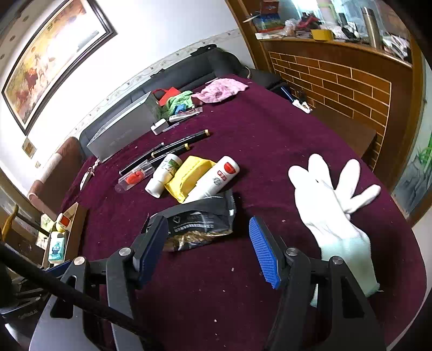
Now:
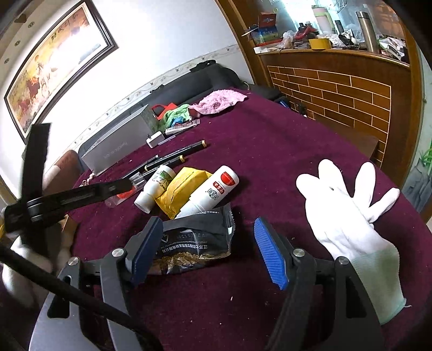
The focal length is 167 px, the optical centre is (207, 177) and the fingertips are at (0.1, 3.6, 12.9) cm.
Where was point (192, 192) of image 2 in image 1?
[198, 179]
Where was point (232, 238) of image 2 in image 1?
[233, 219]
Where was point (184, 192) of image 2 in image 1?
[191, 179]
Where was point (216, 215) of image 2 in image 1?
[220, 199]
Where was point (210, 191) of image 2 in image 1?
[214, 178]
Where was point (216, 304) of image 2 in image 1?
[220, 275]
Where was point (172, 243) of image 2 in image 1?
[183, 223]
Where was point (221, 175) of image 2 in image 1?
[224, 164]
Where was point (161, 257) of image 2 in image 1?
[174, 236]
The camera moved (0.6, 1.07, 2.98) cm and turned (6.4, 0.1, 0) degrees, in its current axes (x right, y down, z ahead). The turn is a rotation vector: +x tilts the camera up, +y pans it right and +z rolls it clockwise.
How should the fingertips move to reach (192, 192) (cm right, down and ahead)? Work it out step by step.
In image 1: (198, 179)
Lens distortion: small
With the camera's turn undone = (198, 179) rotated by (-6.4, -0.1, 0) degrees = (198, 198)
Disparity in x = 198 − 192 = 6 px, too small to triangulate
Estimated depth ≈ 21.6 cm
Right of the camera = (x − centre x) × depth / focal length = (192 − 207) × 21.6 / 167 = -1.9 cm
Down from the camera = (y − centre y) × depth / focal length = (192 − 177) × 21.6 / 167 = 1.9 cm
Offset = (right, down, depth) − fingertips = (-1.9, 1.9, 21.6) − (0.1, 3.6, 12.9) = (-2.0, -1.7, 8.7) cm
Would closing now pinch that exact spot? no
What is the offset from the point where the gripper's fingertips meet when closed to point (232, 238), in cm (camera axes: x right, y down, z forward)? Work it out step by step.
In image 1: (233, 219)
Lens distortion: small
With the camera's turn undone = (233, 219) rotated by (-6.4, -0.1, 0) degrees = (234, 239)
Disparity in x = 234 − 232 = 2 px, too small to triangulate
Estimated depth ≈ 13.3 cm
Right of the camera ≈ 2.1 cm
Down from the camera ≈ 5.1 cm
Offset = (right, down, depth) − fingertips = (2.1, 5.1, 13.3) − (0.1, 3.6, 12.9) = (2.0, 1.5, 0.4) cm
Would closing now pinch that exact spot? maybe
